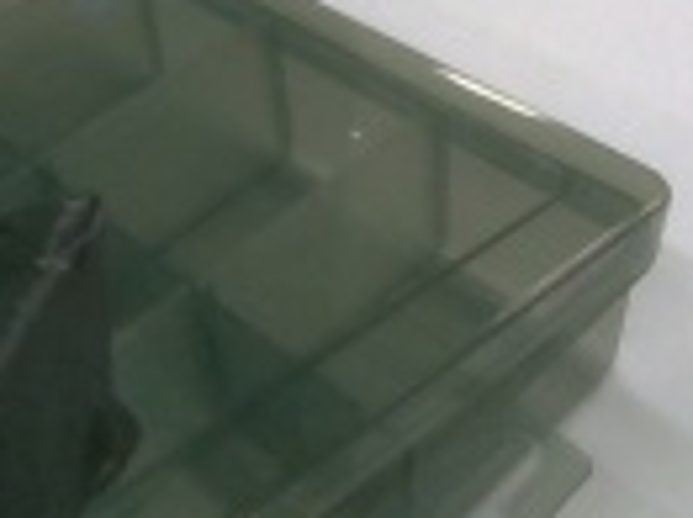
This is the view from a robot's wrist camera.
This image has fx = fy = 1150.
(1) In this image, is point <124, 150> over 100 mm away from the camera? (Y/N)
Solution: Y
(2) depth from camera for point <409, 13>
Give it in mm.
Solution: 324 mm
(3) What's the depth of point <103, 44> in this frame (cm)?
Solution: 28.0 cm
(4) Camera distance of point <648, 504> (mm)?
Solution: 212 mm
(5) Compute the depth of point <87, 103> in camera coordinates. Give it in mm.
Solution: 284 mm
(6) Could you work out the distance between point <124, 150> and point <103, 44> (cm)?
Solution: 5.5 cm
